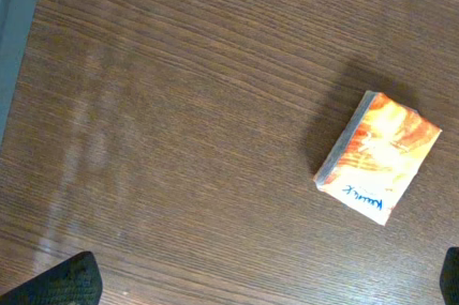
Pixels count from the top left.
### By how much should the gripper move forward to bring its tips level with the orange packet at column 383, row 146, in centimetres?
12.7 centimetres from the fingertips.

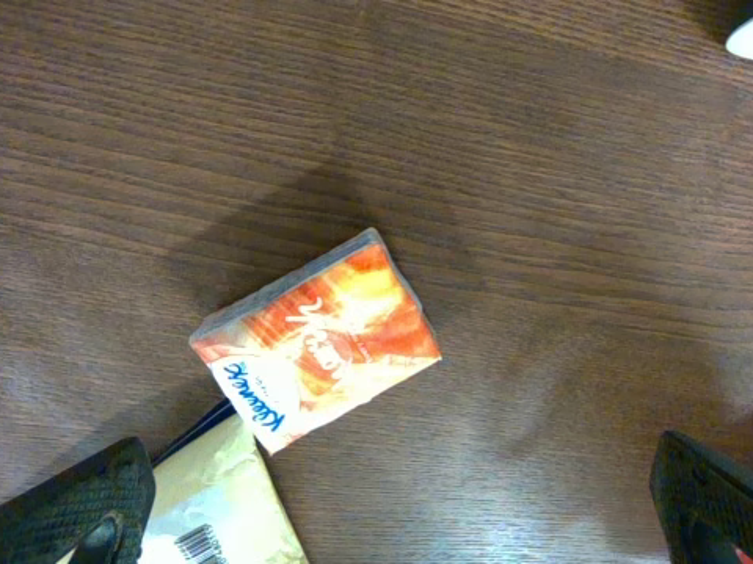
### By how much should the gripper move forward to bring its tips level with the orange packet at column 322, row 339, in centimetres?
7.6 centimetres from the fingertips.

